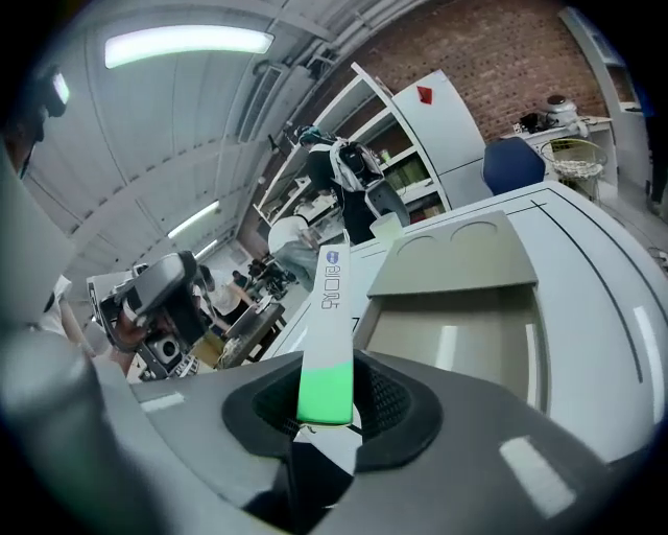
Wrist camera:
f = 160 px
Q1. Find an open box. Give the pixel, then the depth in meters.
A1. (459, 329), 0.16 m

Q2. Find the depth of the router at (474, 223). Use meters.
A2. not in frame

Q3. How far away does the surface at (388, 273) sit from the point where this was shot (meters)?
A3. 0.28 m

